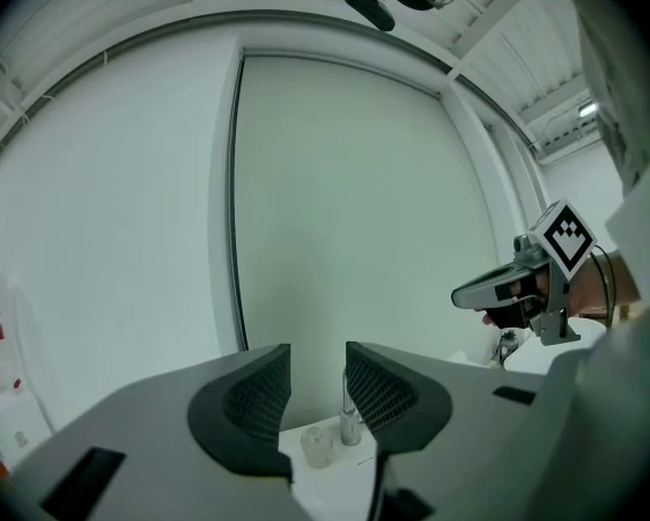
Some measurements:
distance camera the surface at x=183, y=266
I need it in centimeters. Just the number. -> 30.7
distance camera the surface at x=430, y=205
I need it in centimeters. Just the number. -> 76.7
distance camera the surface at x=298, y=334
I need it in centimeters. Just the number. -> 50.6
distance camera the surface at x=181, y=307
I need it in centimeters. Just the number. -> 29.5
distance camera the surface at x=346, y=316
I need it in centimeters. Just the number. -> 56.0
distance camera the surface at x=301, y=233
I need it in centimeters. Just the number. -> 55.4
